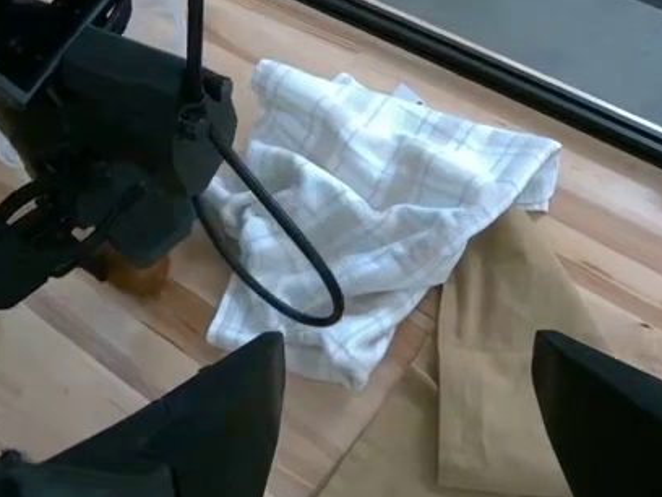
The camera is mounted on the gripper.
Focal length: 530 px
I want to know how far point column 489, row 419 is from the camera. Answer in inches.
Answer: about 15.0 in
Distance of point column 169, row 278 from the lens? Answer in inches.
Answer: about 17.9 in
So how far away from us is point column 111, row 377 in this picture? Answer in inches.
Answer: about 16.7 in
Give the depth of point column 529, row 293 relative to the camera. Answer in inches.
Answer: about 16.2 in
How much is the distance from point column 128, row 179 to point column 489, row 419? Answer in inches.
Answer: about 11.5 in
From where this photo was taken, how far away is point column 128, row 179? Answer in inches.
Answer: about 11.3 in
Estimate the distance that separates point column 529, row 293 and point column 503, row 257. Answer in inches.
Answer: about 1.4 in
